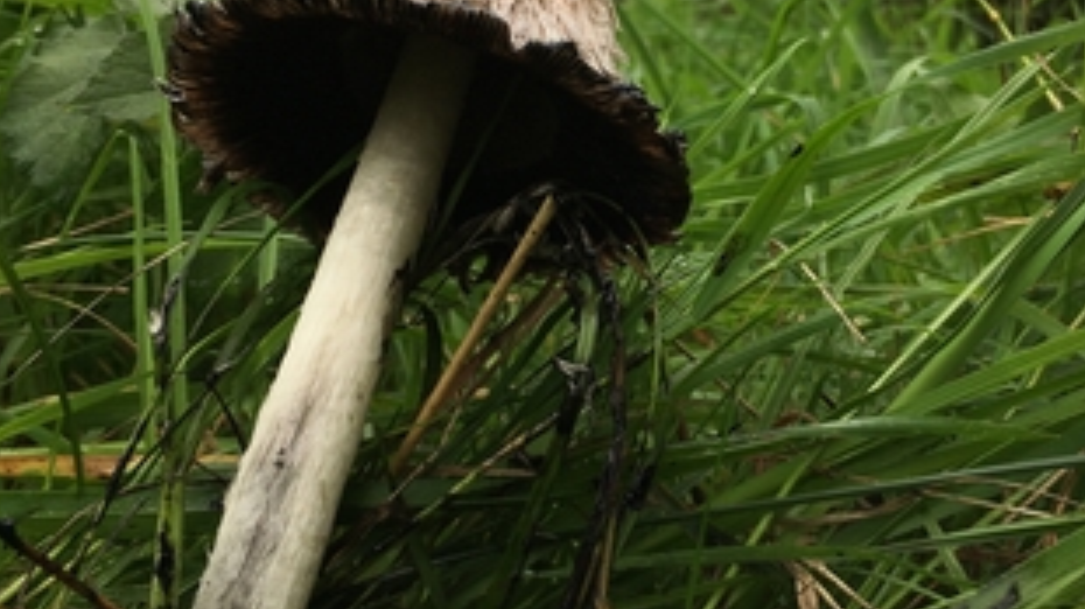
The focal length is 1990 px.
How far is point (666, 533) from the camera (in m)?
0.279
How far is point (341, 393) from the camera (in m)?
0.260
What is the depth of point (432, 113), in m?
0.271
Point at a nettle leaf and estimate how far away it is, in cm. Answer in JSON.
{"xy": [78, 99], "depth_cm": 33.7}
